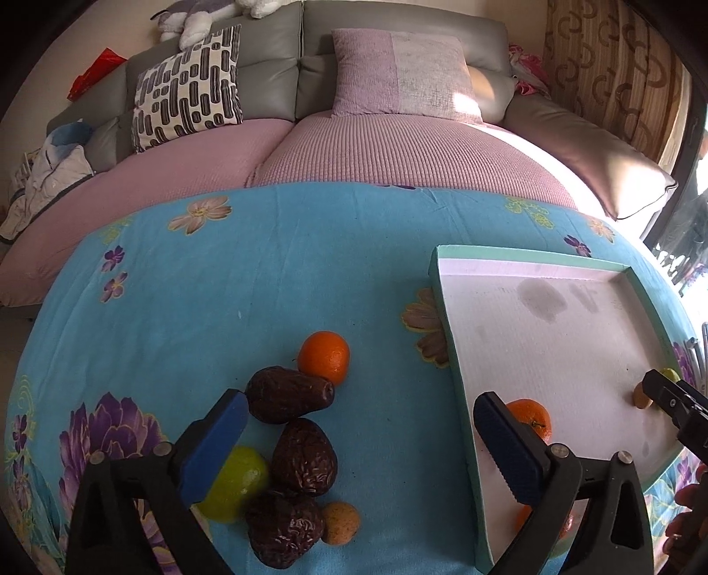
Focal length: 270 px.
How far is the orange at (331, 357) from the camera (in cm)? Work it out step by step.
Real size ≈ 2.9 cm
Endpoints: (301, 346), (348, 363)
Apparent size = √((348 − 301)² + (363 − 346)²) = 50 px
Distance = focal length × real size / apparent size = 270 × 2.9 / 50 = 15.7 cm
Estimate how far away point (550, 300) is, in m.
0.212
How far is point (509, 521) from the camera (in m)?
0.111
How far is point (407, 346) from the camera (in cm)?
18.9
